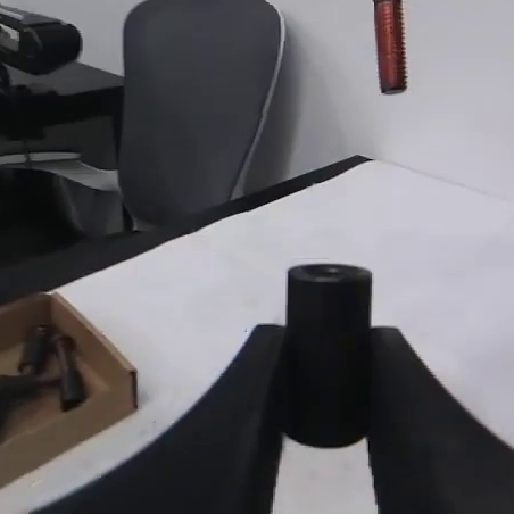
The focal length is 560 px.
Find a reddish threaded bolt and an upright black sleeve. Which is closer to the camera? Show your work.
Reddish threaded bolt: pixel (389, 40), depth ≈ 17.2 cm
Upright black sleeve: pixel (330, 297), depth ≈ 10.6 cm
Depths: 10.6 < 17.2
Answer: upright black sleeve
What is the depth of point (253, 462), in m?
0.074
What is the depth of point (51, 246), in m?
2.010
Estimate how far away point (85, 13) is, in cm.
149.3
